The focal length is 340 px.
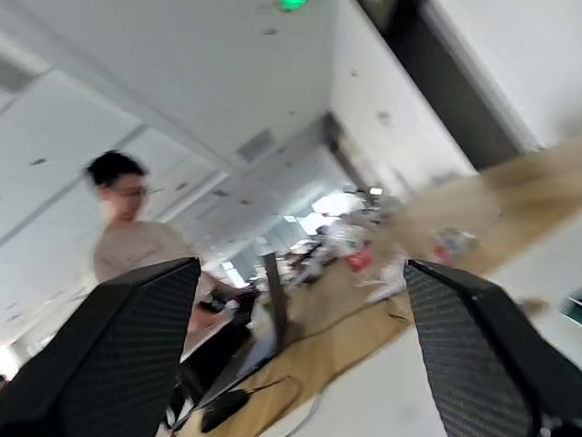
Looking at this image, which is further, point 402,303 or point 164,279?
point 402,303

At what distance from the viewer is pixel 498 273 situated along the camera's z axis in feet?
1.350

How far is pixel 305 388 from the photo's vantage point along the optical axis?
0.499m

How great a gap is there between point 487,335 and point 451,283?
16 millimetres

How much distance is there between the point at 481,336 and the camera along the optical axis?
5.8 cm

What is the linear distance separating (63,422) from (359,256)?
2.746 ft

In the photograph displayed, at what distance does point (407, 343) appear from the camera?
406 millimetres

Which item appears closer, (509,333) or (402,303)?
(509,333)

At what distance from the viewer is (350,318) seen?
26.03 inches

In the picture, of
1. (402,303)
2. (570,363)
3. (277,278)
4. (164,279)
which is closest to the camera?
(570,363)

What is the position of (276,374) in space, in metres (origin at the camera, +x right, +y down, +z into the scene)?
(-0.030, 0.313, 0.658)

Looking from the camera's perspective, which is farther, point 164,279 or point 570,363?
point 164,279

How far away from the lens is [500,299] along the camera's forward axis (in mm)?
65

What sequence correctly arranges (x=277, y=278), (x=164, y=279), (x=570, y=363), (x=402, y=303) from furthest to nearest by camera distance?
(x=277, y=278) → (x=402, y=303) → (x=164, y=279) → (x=570, y=363)

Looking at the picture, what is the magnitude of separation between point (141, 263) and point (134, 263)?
0.024 meters

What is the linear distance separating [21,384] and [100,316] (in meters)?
0.015

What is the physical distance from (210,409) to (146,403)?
677mm

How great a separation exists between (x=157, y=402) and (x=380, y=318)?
52.5 centimetres

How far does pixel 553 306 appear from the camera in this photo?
0.953 ft

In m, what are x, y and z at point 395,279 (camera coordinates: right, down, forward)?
(0.208, 0.121, 0.658)

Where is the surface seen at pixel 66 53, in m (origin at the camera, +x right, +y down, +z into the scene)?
(-1.170, -0.856, 1.930)

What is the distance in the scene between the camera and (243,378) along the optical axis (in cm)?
78.3

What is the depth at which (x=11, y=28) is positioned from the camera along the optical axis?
1.669m
